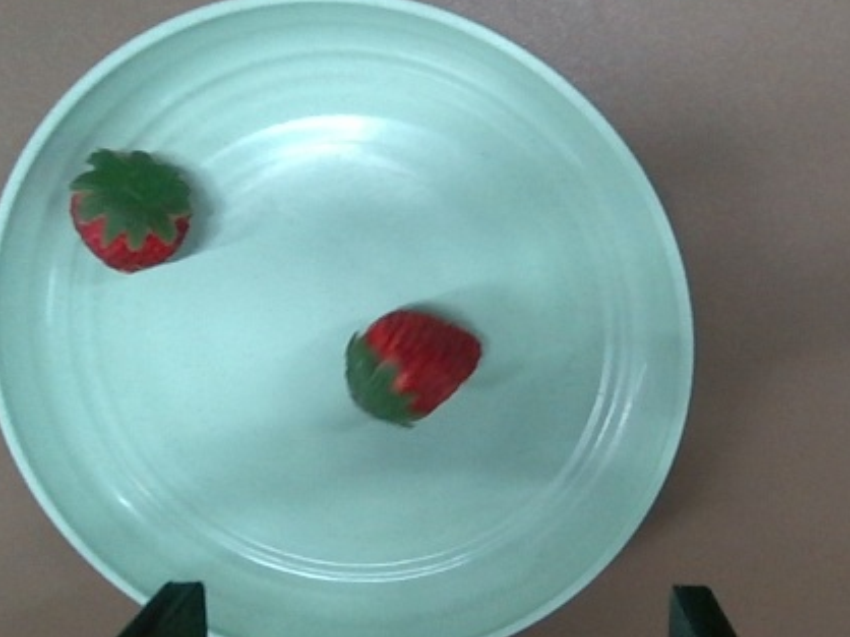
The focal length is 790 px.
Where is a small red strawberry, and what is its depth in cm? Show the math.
Location: (413, 357)
Opposite edges: (361, 407), (446, 322)
Span in pixels = √((446 − 361)² + (407 − 322)²) = 120 px
Physical span ≈ 3.3 cm
Distance from the camera = focal length × physical span ÷ span in pixels = 790 × 3.3 ÷ 120 = 21.7 cm
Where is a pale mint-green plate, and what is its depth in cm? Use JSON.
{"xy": [383, 157], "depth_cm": 22.7}
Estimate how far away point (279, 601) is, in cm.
24.8
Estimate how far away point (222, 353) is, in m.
0.24
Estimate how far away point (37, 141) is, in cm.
20.4
